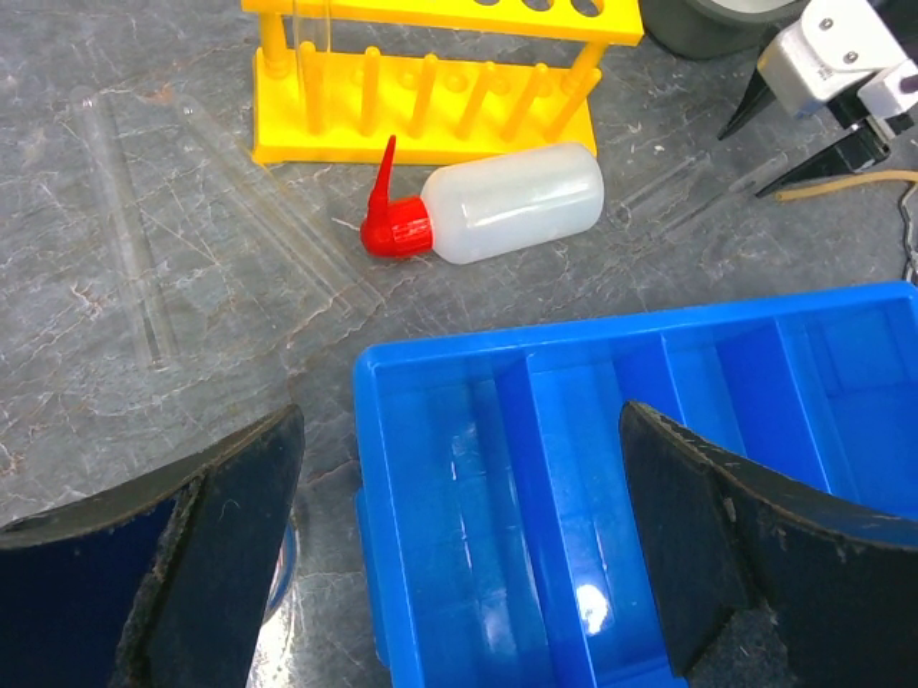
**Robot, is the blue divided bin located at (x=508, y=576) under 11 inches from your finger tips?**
yes

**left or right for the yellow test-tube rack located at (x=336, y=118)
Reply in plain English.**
Measured against the claw, the yellow test-tube rack lies left.

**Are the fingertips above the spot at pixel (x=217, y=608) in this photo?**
Yes.

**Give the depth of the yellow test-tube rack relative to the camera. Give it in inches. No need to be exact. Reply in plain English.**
The camera sees the yellow test-tube rack at a depth of 14 inches.

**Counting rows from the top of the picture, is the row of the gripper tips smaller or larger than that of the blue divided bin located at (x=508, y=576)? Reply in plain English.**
The row number is smaller for the gripper tips.

